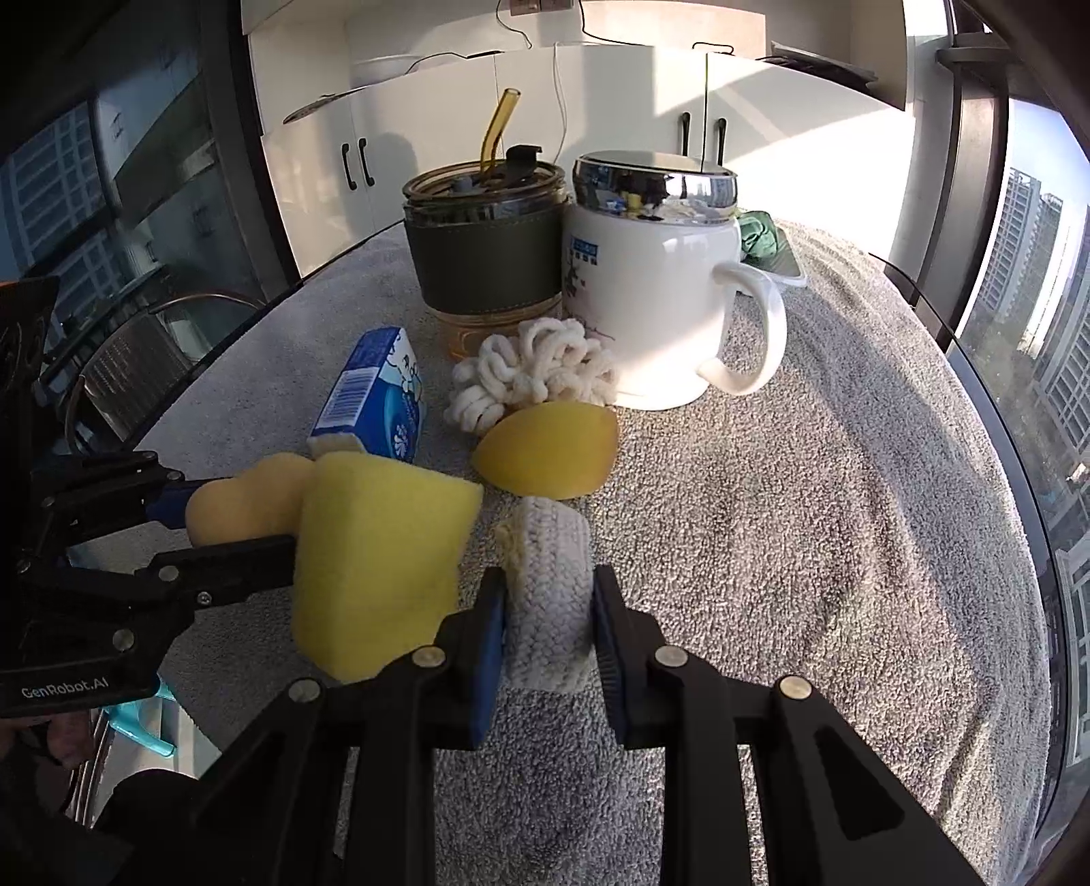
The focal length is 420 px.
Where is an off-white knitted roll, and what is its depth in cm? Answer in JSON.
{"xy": [546, 540], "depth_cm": 11.0}
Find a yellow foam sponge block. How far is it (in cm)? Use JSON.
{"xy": [383, 527], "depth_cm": 10.3}
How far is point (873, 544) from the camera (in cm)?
14.6
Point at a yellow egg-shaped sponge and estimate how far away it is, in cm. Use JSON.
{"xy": [550, 450], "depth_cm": 15.2}
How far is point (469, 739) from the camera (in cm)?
6.5
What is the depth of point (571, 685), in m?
0.107
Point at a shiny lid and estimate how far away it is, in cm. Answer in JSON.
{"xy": [648, 186], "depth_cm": 12.9}
